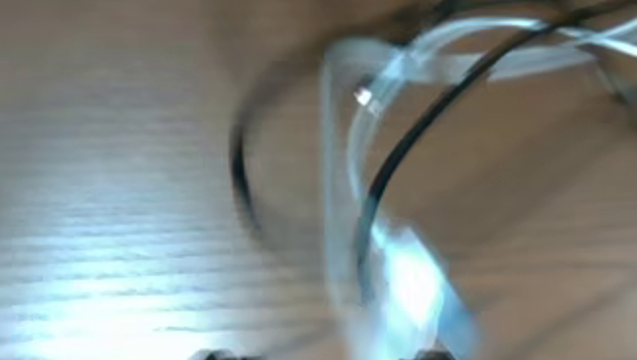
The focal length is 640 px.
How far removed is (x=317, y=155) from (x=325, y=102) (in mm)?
22

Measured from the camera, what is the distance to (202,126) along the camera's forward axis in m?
0.245

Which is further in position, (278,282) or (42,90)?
(278,282)

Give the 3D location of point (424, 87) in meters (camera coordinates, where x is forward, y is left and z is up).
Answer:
(0.272, -0.046, 0.040)

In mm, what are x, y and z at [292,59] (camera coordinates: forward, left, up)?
(248, 10, 47)

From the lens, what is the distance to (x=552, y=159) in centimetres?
30.7

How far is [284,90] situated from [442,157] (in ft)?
0.267

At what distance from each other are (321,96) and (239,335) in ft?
0.359

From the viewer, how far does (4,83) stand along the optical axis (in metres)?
0.217

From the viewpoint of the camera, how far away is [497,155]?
0.295 meters

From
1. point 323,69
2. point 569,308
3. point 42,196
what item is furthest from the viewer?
point 569,308

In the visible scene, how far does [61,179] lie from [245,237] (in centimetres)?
7.5

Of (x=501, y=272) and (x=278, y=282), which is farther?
(x=501, y=272)

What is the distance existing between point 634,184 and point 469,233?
10.0 cm

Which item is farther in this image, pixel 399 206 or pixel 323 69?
pixel 399 206

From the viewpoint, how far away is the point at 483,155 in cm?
29.3

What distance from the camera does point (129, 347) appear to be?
263 mm

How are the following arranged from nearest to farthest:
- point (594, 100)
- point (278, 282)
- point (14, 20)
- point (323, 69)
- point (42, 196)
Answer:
point (14, 20) < point (42, 196) < point (323, 69) < point (278, 282) < point (594, 100)

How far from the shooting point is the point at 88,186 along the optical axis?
23.8cm

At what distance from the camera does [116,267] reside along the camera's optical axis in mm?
251

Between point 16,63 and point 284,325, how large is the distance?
0.502 feet

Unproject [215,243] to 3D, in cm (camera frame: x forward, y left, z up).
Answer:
(26.2, 4.2, -2.6)

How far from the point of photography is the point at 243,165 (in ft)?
0.837
